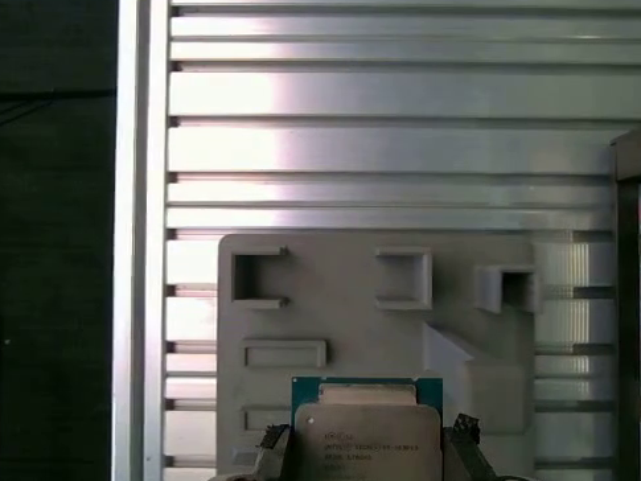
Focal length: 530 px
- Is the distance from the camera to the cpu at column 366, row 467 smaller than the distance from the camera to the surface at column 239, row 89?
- yes
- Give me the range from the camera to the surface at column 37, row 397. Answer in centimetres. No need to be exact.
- The camera is 121 cm from the surface at column 37, row 397.
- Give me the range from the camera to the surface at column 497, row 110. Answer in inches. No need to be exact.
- 14 in from the camera.
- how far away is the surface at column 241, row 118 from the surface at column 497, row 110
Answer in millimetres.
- The distance is about 180 mm.
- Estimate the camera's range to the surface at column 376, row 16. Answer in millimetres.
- Approximately 368 mm.
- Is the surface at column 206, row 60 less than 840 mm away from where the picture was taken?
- yes
